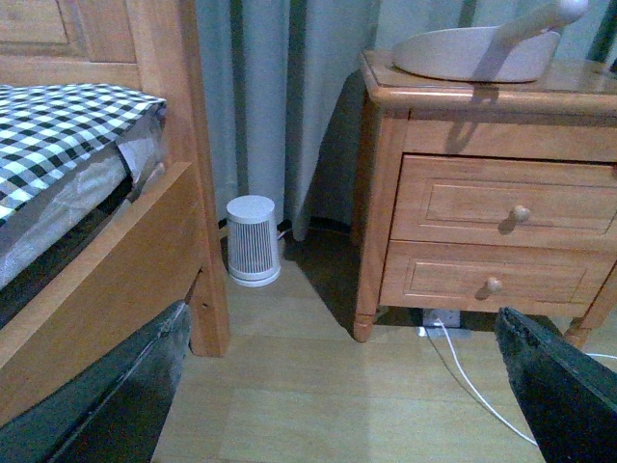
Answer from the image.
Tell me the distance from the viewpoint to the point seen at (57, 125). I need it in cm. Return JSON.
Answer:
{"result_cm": 32.9}
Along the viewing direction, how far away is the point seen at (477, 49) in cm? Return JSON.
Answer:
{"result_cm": 49.5}
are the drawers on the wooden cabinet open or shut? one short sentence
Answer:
The drawers are shut.
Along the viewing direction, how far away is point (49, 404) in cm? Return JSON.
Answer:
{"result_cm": 6.6}
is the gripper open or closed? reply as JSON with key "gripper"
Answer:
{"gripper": "open"}
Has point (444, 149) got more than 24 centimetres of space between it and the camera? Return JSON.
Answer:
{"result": true}
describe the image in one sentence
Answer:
A wooden bed frame with checked bedding stands on the left and a wooden drawer cabinet with a pale round object on top is on the right, with a ribbed white bin between them and two dark gripper fingers at the bottom.
